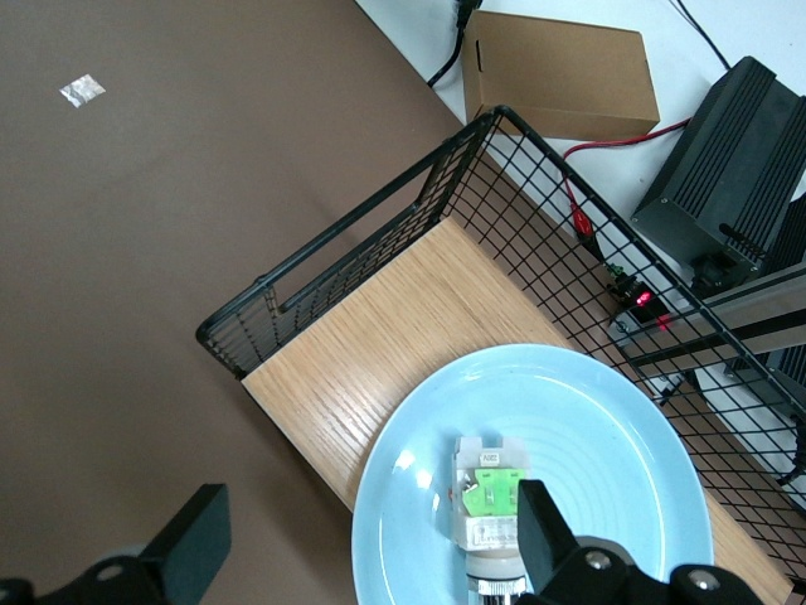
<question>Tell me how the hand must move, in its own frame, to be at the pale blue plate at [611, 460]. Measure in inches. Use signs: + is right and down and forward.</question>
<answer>(4.8, 1.2, 3.9)</answer>
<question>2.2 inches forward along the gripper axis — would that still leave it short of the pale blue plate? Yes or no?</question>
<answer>Yes</answer>
